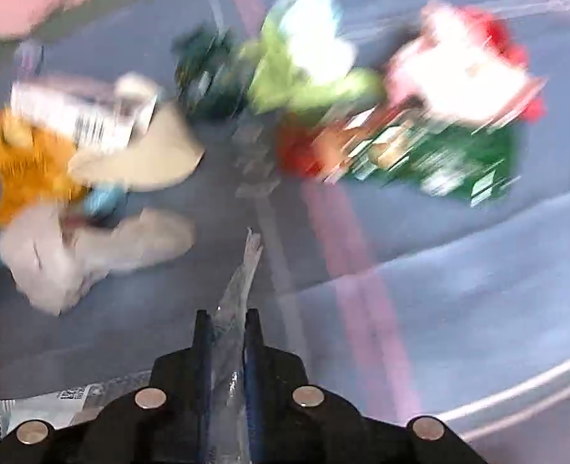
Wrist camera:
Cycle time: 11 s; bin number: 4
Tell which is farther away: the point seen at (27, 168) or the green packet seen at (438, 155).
point seen at (27, 168)
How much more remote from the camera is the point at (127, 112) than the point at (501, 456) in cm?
8.7
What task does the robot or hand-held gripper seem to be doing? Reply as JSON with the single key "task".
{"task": "picking up and sorting litter"}
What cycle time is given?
11 s
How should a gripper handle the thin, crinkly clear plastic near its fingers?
Pinch it firmly and lift slowly
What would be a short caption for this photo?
Gripper over scattered wrappers and litter
